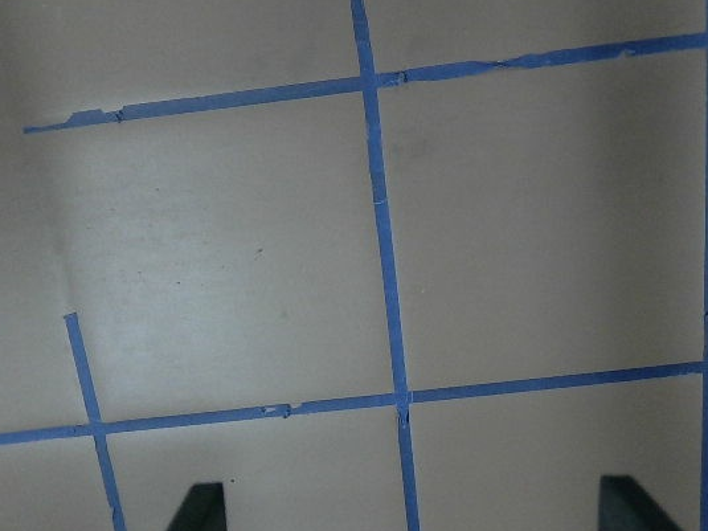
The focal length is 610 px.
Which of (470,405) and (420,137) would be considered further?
(470,405)

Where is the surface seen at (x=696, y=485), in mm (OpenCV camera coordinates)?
(283, 181, 499)

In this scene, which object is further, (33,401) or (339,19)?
(33,401)

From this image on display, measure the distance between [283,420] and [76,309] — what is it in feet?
0.60

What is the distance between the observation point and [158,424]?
496mm

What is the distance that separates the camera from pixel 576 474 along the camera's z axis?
0.50 meters

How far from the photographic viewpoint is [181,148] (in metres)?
0.45

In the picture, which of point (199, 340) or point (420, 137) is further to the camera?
point (199, 340)

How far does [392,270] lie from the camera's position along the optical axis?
46.3 centimetres

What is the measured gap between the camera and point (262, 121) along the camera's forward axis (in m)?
0.44

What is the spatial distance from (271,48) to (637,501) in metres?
0.38

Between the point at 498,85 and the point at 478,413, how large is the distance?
25.1 cm

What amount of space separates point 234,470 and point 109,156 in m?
0.27

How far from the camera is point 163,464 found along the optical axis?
505mm

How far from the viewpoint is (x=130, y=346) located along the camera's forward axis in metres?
0.48

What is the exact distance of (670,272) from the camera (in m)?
0.46

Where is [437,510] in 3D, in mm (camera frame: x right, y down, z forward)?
(70, 205, 510)

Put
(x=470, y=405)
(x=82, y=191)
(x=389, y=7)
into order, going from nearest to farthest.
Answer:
(x=389, y=7), (x=82, y=191), (x=470, y=405)

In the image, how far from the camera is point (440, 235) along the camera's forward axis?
456 mm

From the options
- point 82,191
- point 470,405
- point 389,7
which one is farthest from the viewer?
point 470,405

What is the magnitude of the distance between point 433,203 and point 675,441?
0.28 meters

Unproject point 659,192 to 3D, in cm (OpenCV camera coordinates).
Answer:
(22.2, -5.3, 44.4)

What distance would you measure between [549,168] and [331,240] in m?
0.17
